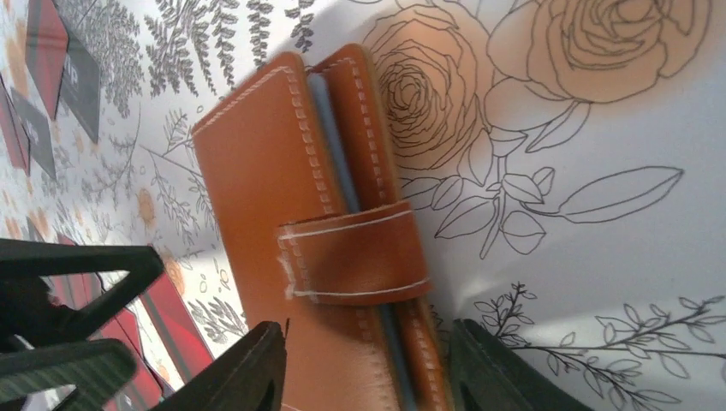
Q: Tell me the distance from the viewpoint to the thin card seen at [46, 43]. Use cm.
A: 23.4
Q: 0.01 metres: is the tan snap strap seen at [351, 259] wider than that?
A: yes
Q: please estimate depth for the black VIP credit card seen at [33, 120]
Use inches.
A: 11.5
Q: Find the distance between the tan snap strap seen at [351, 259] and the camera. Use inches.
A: 3.5
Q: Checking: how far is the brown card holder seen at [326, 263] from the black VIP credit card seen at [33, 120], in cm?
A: 33.6
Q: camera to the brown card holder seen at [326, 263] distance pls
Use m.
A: 0.092
